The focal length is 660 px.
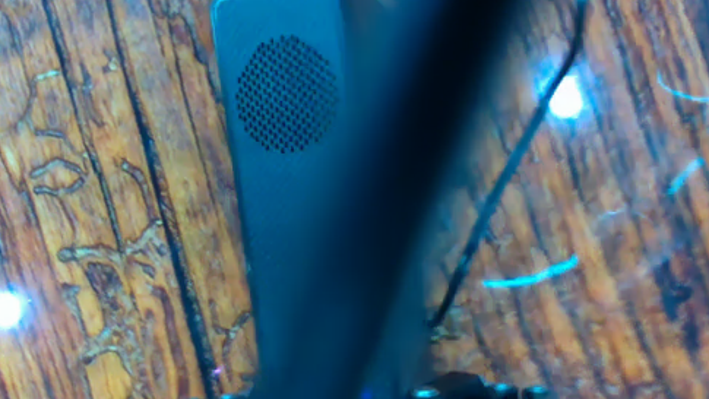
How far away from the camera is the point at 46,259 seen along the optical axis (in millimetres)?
325

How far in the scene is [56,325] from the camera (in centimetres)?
32.6

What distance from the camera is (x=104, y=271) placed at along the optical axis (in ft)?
1.059

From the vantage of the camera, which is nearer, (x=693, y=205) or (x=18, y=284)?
(x=693, y=205)

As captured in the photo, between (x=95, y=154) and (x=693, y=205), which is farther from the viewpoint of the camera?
(x=95, y=154)

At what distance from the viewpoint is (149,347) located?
323mm

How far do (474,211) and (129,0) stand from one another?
190 mm

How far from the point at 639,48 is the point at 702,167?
6.1 cm

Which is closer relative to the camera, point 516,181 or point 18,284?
point 516,181

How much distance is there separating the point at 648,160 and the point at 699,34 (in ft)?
0.198

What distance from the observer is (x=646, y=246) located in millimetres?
302

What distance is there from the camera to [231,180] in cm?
31.7

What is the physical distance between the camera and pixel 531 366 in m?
0.309

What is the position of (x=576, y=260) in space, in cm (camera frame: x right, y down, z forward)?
(10.4, 2.9, 30.5)

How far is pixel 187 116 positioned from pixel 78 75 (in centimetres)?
5.6

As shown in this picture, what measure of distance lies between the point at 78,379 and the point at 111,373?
0.017m

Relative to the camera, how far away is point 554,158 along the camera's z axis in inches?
11.97

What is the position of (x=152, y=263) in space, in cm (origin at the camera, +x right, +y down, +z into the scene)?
(-9.7, 3.1, 32.1)

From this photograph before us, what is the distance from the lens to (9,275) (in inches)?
12.88

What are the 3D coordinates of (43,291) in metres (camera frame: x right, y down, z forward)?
(-0.151, 0.045, 0.326)

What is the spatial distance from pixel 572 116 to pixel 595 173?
1.12 inches
